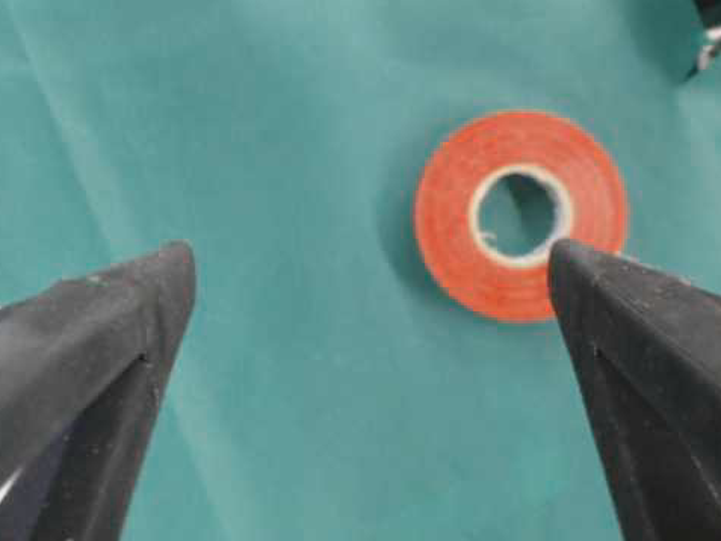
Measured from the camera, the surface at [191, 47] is 357 millimeters away.
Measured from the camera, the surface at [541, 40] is 359 millimeters away.
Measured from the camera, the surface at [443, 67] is 359 millimeters away.
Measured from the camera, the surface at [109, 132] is 359 millimeters away.
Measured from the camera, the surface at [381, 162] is 361 millimeters away.
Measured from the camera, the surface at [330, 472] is 368 millimeters away.
